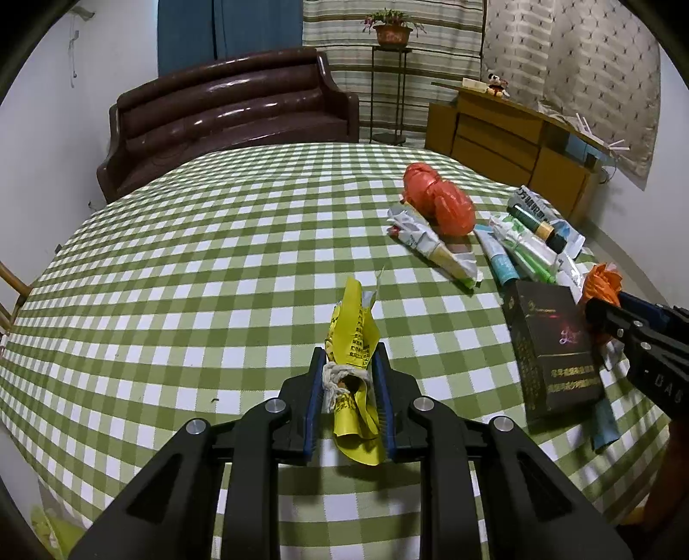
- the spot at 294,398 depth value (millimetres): 83
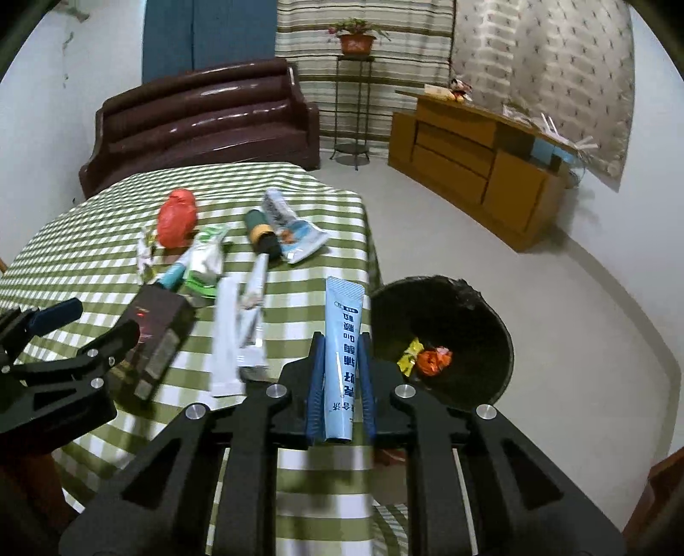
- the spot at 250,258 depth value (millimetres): 232
